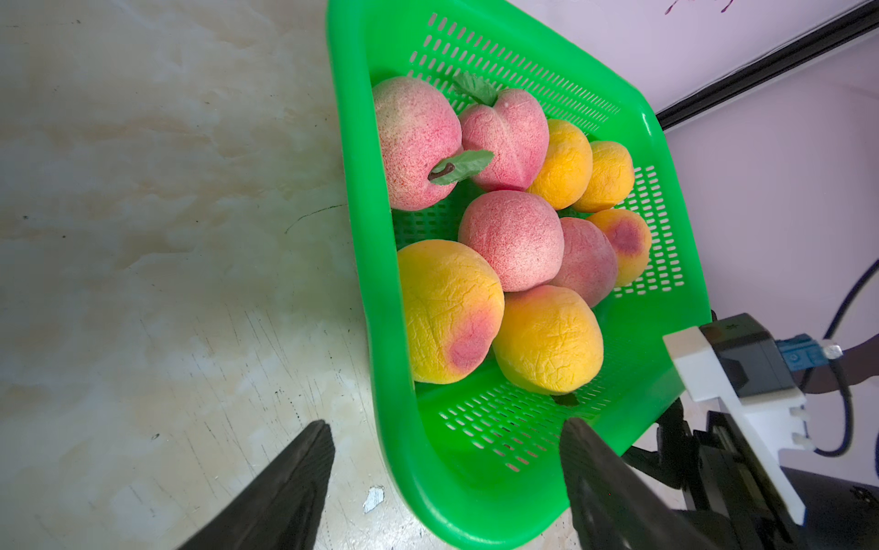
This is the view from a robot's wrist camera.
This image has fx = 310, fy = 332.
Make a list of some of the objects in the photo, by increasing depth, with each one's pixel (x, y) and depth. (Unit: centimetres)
yellow peach: [453, 299]; 14.7 cm
green plastic basket: [475, 459]; 14.8 cm
pink peach: [418, 128]; 16.8 cm
yellow peach: [549, 340]; 19.2 cm
pink peach: [519, 234]; 19.7 cm
pink peach: [516, 129]; 21.3 cm
pink peach: [589, 267]; 24.8 cm
yellow peach: [564, 176]; 26.0 cm
yellow peach: [627, 232]; 29.6 cm
yellow peach: [612, 179]; 30.3 cm

